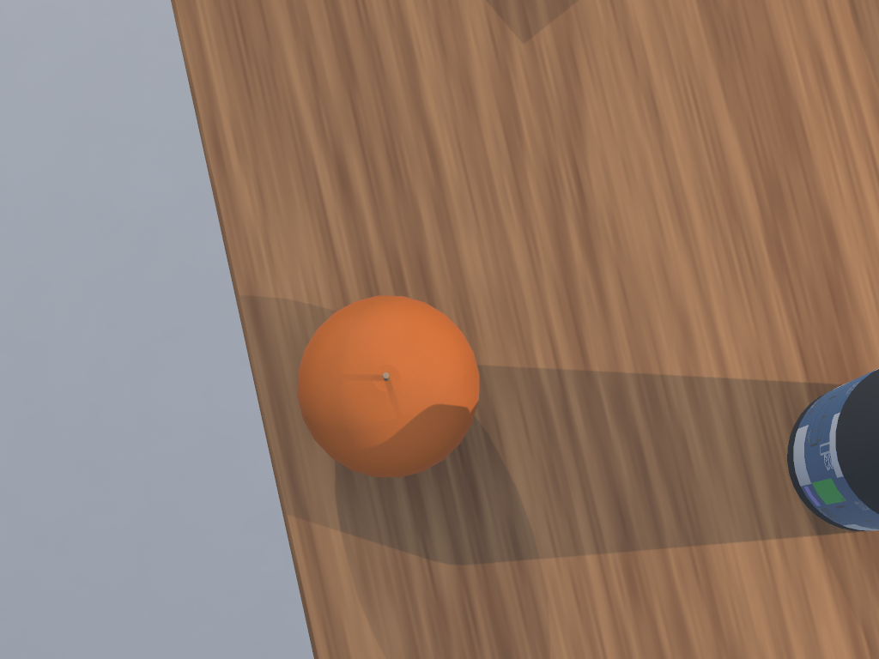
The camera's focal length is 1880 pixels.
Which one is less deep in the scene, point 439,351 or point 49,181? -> Point 439,351
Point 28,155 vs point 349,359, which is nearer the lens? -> Point 349,359
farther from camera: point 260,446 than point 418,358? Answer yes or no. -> Yes
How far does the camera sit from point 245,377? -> 5.8 feet
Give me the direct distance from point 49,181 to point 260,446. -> 1.1 feet
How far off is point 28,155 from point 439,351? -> 3.7 feet
